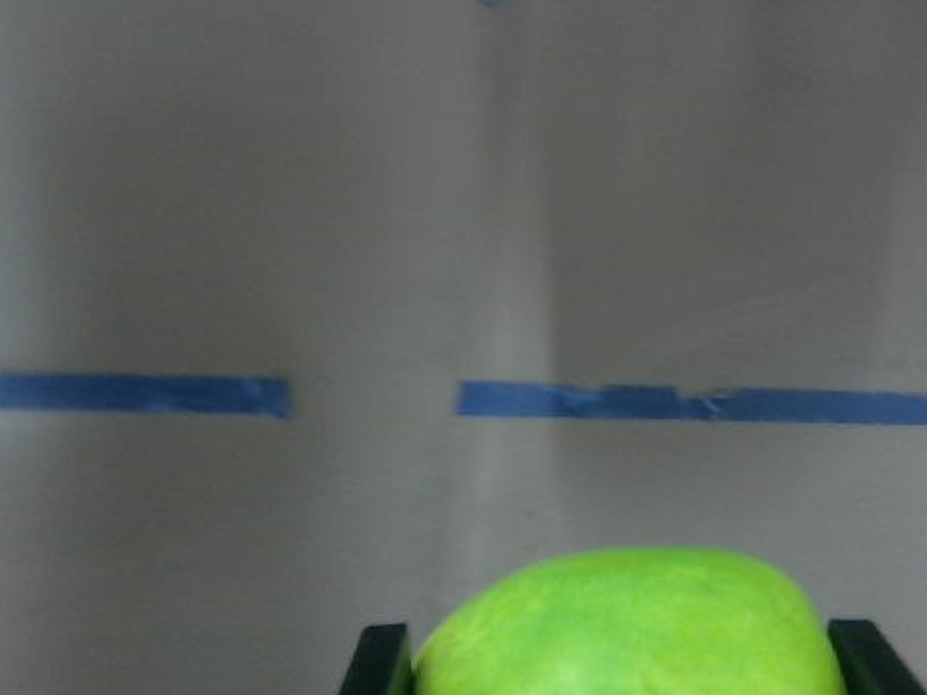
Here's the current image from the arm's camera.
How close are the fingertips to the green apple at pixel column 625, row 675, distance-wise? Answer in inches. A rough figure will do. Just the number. 1
